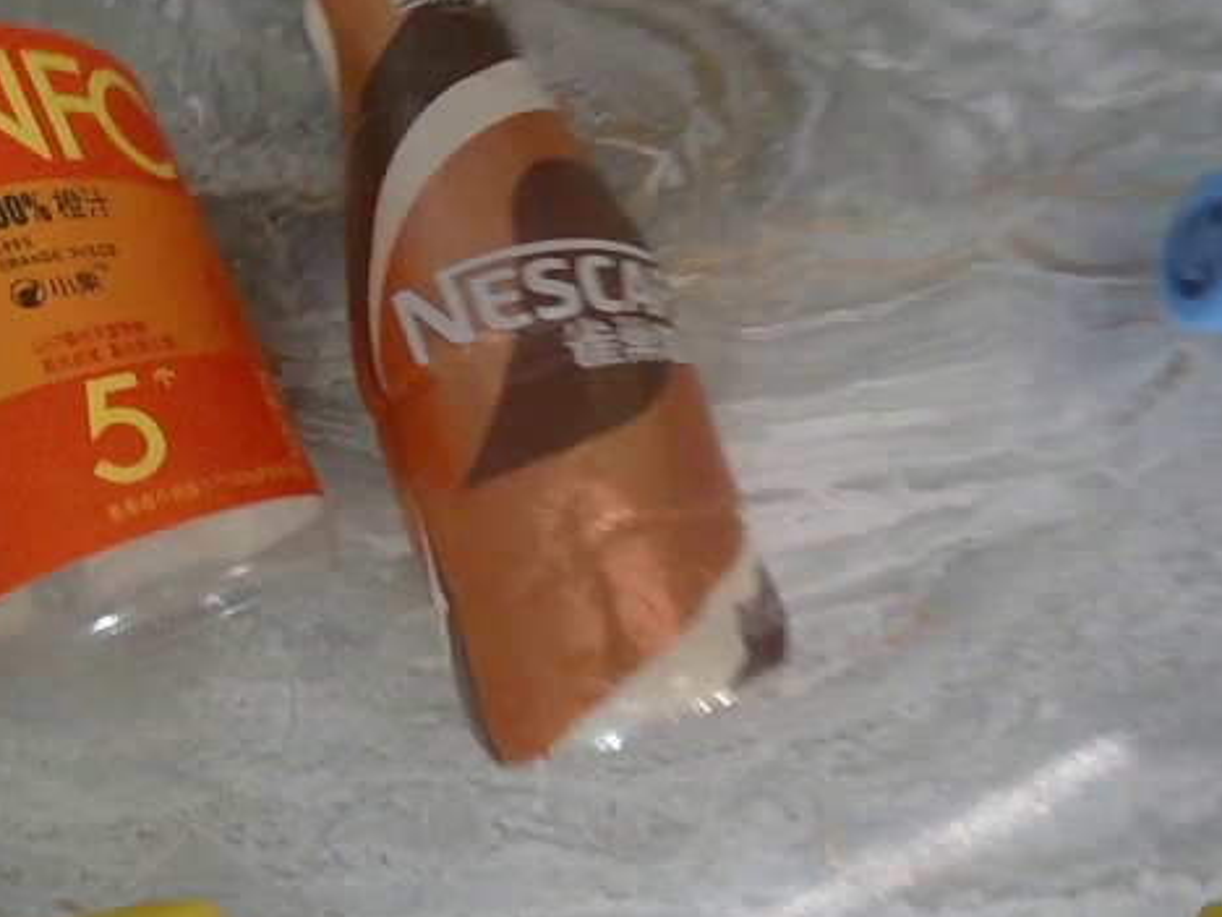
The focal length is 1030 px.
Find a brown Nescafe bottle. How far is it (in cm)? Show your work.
Location: (536, 390)
Opposite edges: (358, 373), (658, 271)
Size in pixels = sqrt((658 - 358)^2 + (373 - 271)^2) = 317 px
Actual size: about 5.1 cm
Depth = focal length * actual size / size in pixels = 1030 * 5.1 / 317 = 16.6 cm
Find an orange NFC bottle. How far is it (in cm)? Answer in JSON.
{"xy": [63, 338], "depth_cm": 14.0}
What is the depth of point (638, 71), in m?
0.210
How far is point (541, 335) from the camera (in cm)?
15.2
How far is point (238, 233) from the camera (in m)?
0.198
